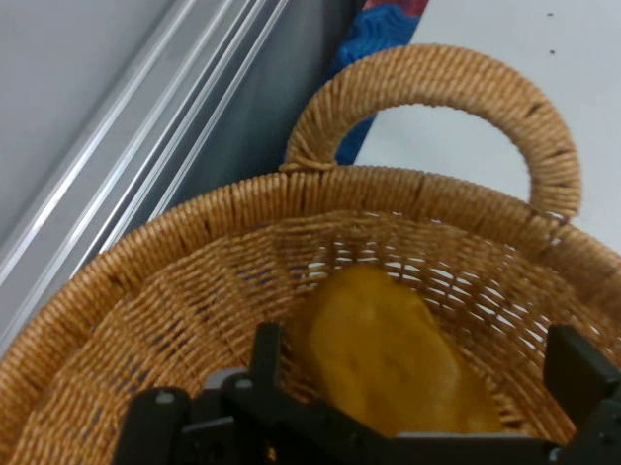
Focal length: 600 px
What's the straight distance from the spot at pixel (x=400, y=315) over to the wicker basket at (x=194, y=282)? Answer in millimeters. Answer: 88 mm.
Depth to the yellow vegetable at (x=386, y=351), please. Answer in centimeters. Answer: 22.4 cm.
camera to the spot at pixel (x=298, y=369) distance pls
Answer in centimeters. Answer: 26.4 cm.
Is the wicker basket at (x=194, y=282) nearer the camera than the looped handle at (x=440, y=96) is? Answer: No.
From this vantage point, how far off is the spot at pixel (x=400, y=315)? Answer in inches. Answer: 9.1 in.
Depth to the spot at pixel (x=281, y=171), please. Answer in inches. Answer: 9.4 in.
